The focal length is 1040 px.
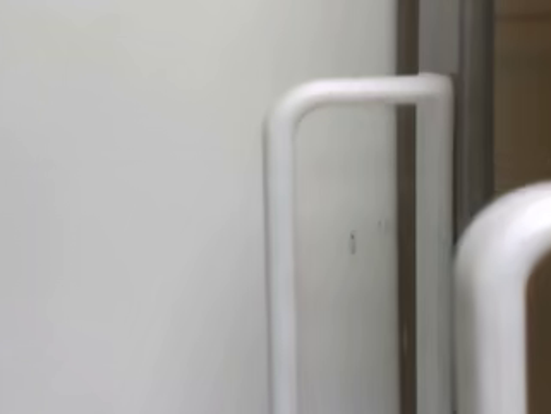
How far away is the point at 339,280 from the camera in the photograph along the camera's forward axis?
0.276 m

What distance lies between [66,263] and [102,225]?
0.014m

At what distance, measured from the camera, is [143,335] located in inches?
11.00

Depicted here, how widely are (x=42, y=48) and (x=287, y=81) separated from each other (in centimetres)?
6.3

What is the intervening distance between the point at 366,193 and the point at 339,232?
0.50 inches

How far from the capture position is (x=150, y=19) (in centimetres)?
26.3

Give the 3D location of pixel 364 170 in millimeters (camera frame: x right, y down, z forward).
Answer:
(23, -9, 270)

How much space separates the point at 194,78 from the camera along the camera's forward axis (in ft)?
0.873

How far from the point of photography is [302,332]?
27.9cm

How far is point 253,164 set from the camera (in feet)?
0.888

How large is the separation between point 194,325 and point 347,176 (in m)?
0.057

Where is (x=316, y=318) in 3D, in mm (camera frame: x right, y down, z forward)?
(11, 29, 278)

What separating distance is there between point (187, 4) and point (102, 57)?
26 mm

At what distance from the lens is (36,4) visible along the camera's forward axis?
26.2 centimetres

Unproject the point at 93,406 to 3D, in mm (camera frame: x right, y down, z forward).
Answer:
(-49, 54, 283)

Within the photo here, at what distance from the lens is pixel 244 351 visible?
0.918ft

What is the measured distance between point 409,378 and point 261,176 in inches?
2.60

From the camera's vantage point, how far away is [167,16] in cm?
26.3
